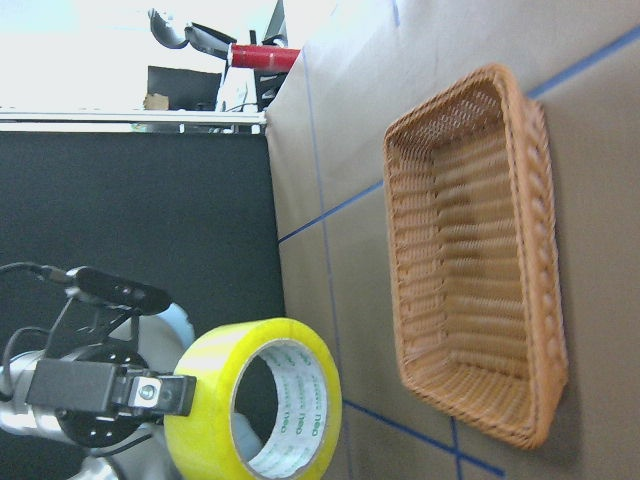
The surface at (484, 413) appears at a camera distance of 47.3 centimeters.
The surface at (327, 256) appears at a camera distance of 103.1 centimeters.
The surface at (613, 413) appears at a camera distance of 39.9 centimeters.
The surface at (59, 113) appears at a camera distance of 121.9 centimeters.
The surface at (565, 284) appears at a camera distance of 43.8 centimeters.
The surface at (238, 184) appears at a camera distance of 140.4 centimeters.
